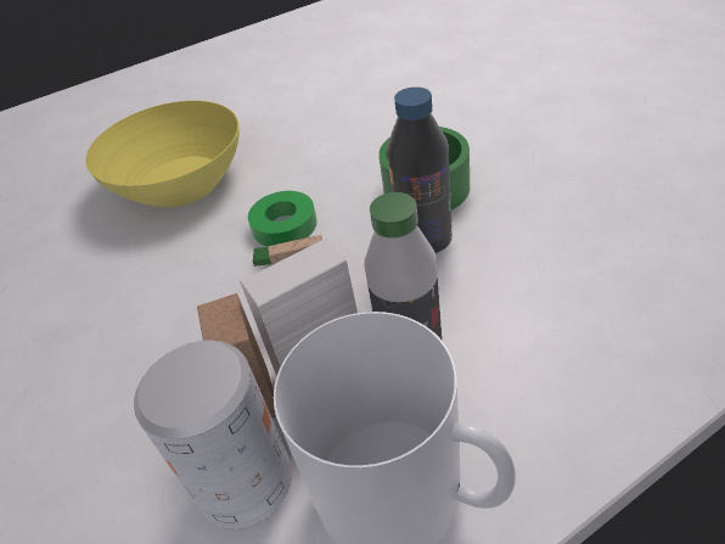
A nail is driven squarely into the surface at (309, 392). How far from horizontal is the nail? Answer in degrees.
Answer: 0 degrees.
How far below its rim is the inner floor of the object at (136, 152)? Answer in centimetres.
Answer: 5 centimetres.
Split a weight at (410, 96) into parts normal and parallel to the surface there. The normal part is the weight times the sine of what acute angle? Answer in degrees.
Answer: 90 degrees.
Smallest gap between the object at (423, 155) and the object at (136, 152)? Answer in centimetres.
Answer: 19 centimetres.
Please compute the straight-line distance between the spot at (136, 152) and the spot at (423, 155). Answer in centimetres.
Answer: 39 centimetres.
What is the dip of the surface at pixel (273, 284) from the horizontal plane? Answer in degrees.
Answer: 0 degrees.
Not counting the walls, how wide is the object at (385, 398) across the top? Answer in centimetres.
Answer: 10 centimetres.
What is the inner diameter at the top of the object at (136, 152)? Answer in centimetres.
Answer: 16 centimetres.
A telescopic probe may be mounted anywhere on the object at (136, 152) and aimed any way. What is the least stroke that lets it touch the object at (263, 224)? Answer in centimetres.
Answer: 5 centimetres.
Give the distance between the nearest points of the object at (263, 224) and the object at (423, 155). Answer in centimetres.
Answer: 9 centimetres.
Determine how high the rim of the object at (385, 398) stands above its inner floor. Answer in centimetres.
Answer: 12 centimetres.
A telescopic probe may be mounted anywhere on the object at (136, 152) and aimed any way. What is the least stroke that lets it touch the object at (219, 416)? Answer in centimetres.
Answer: 28 centimetres.
